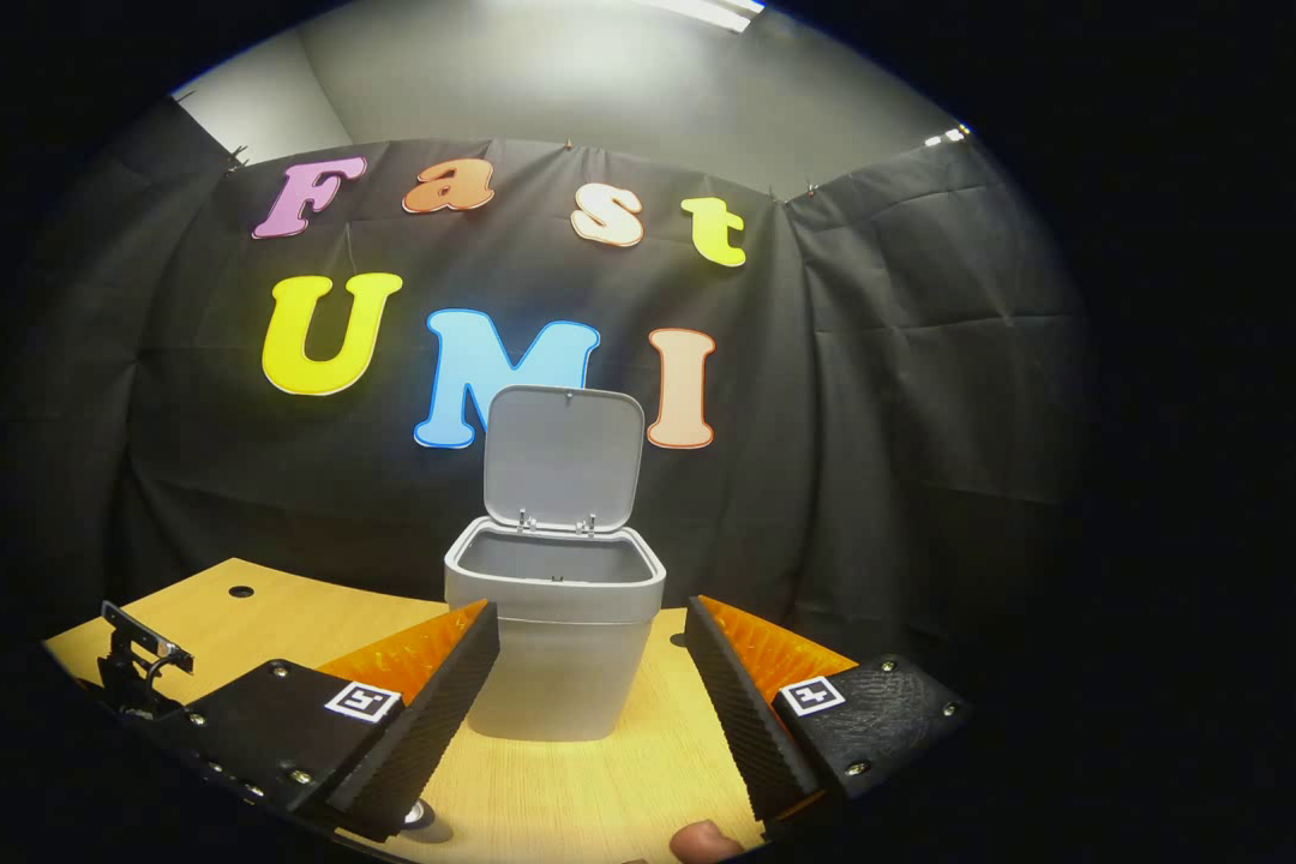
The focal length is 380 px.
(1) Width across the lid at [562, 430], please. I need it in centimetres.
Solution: My estimate is 19.7 cm.
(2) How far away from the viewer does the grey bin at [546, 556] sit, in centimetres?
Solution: Roughly 48.2 cm.
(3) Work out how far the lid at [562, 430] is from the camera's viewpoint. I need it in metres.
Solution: Roughly 0.466 m from the viewpoint.
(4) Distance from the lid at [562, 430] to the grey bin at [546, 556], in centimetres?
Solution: 19.1 cm or so.
